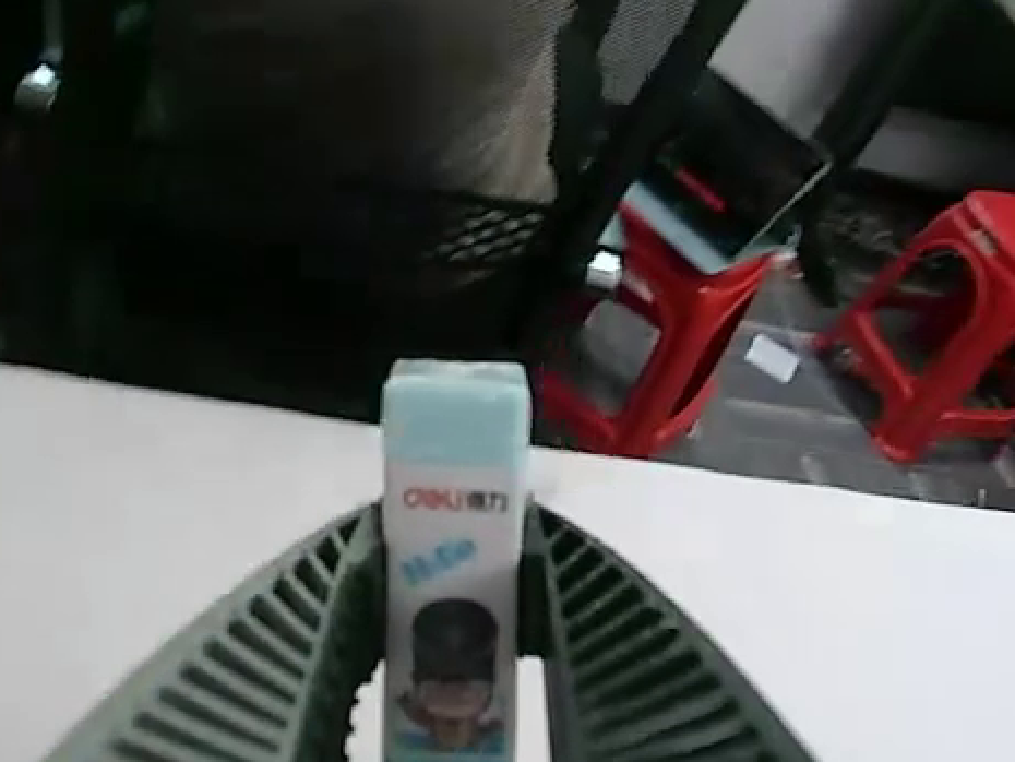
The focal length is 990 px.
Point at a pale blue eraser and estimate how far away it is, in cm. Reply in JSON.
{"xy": [455, 459], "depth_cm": 12.3}
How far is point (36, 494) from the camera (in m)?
0.439
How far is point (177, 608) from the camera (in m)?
0.427
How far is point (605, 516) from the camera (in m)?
0.538
